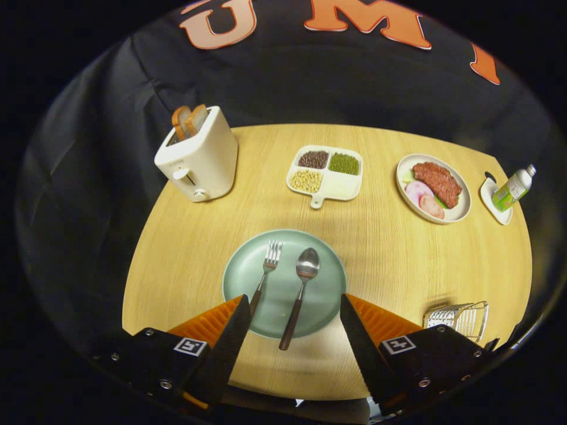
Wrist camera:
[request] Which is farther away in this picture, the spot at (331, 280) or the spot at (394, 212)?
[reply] spot at (394, 212)
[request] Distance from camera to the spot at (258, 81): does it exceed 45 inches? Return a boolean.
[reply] false
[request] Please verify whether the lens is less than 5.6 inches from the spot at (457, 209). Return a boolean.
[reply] false
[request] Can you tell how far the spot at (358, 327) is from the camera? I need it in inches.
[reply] 4
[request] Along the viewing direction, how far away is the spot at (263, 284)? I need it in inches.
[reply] 12
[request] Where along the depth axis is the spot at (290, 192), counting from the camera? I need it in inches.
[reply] 16
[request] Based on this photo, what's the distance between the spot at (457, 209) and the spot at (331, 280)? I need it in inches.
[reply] 13
